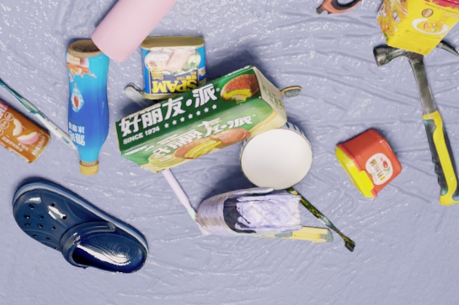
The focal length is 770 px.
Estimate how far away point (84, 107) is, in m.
1.163
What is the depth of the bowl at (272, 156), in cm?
124.7
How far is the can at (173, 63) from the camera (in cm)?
117.8
